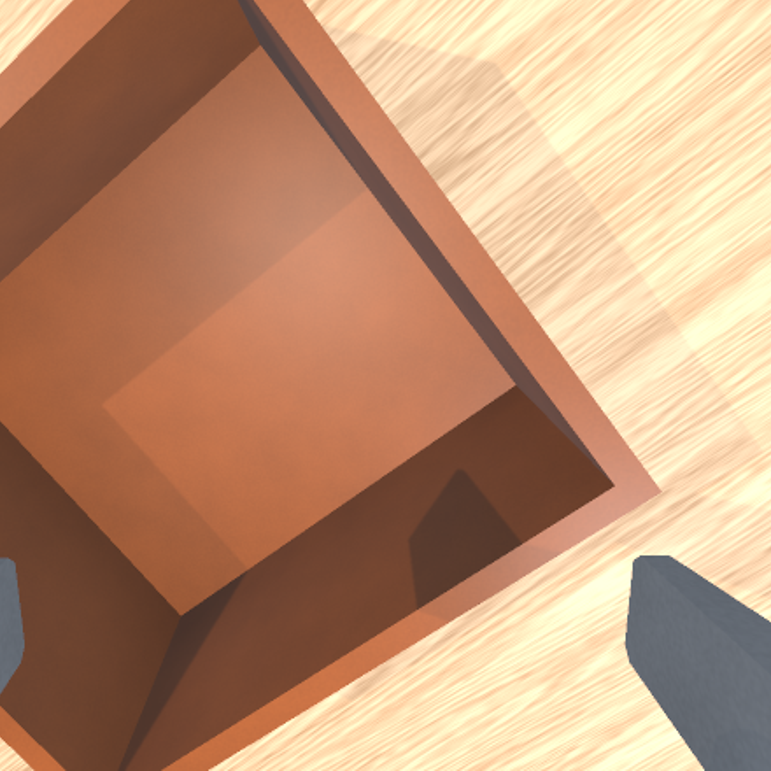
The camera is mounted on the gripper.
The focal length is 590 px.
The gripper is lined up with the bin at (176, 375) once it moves 49 millimeters left and 6 millimeters up.
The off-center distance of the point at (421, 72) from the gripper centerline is 30 millimeters right.
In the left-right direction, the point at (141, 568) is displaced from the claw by 66 millimeters left.
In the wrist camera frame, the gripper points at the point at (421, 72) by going up.
